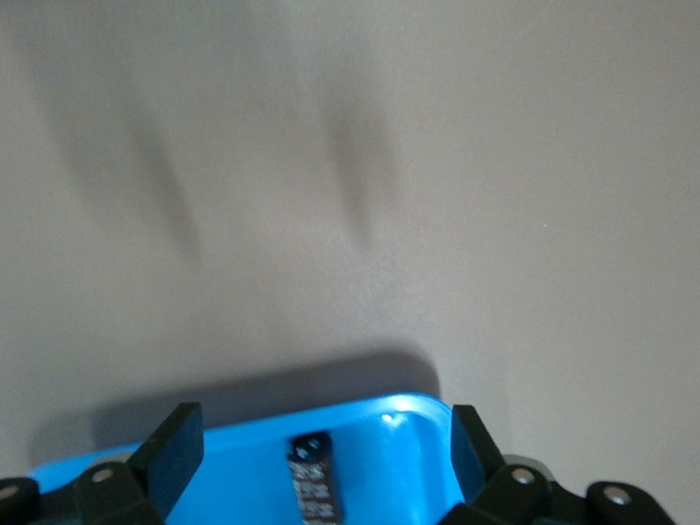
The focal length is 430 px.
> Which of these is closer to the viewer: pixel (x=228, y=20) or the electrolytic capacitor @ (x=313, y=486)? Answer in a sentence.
Comparing how far pixel (x=228, y=20) and the electrolytic capacitor @ (x=313, y=486) are from the camera, the nearer is pixel (x=228, y=20).
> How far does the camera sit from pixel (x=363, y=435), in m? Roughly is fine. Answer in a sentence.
The estimated depth of pixel (x=363, y=435) from the camera is 0.28 metres.
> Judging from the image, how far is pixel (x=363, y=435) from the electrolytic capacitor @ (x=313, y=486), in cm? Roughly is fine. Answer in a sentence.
The actual distance between pixel (x=363, y=435) and the electrolytic capacitor @ (x=313, y=486) is close to 5 centimetres.
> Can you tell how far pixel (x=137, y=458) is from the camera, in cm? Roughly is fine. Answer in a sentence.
Looking through the camera, pixel (x=137, y=458) is about 12 centimetres away.
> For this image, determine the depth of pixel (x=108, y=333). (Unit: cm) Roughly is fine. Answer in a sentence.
Along the camera's viewing axis, pixel (x=108, y=333) is 24 centimetres out.
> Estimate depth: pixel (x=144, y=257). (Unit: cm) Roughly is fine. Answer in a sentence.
Pixel (x=144, y=257) sits 23 centimetres from the camera.
